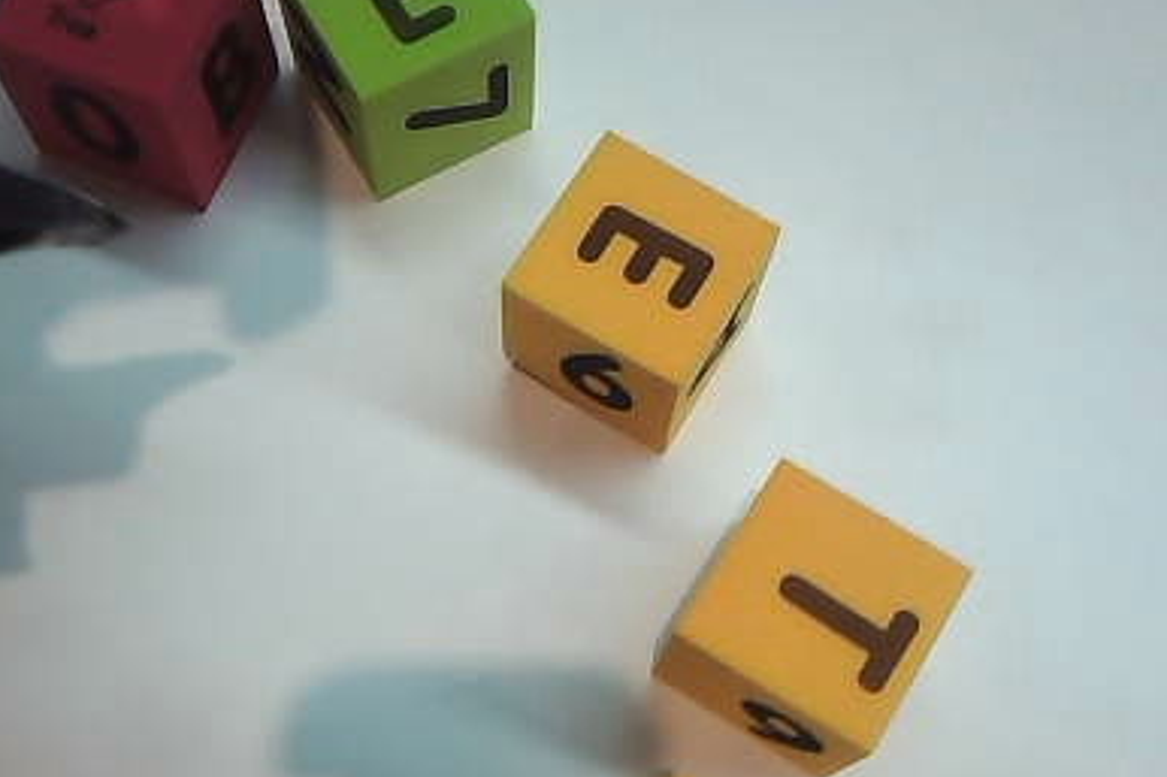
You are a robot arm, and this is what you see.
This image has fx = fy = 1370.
Q: Compared with the lime-green block at [412, 28], which side is the red block at [131, 49] on in the image, left or right?
1: right 2: left
A: 2
Q: Which side of the yellow cube at [633, 285] is the lime-green block at [412, 28] on in the image, left or right?
1: left 2: right
A: 1
Q: Against the yellow cube at [633, 285], is the lime-green block at [412, 28] down or up in the picture?
1: up 2: down
A: 1
Q: Should the yellow cube at [633, 285] go down or up in the frame in order to reach the red block at [131, 49]?
1: up 2: down
A: 1
Q: Given a maximum jaw aperture of 30 mm, is the yellow cube at [633, 285] too wide to be grasped between the jaws?
1: Yes 2: No
A: 1
